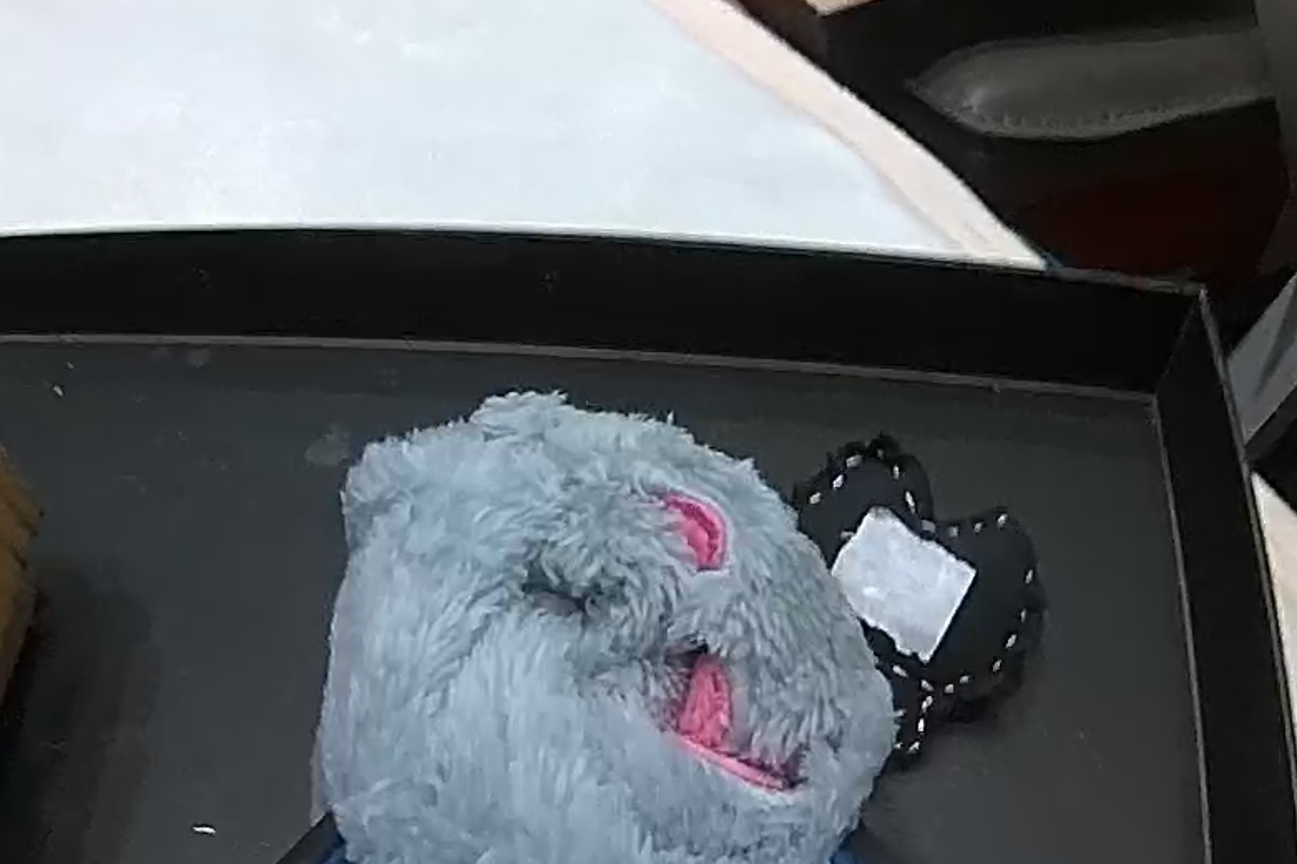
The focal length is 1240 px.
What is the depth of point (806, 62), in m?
0.358
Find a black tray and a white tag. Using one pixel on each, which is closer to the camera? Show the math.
Black tray: at (188, 396), depth: about 28.9 cm
White tag: at (897, 582), depth: about 22.2 cm
Comparison: 22.2 < 28.9
Closer to the camera: white tag
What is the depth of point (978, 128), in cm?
38.8
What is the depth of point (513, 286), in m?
0.275
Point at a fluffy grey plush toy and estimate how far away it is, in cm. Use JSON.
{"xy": [603, 710], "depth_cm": 12.3}
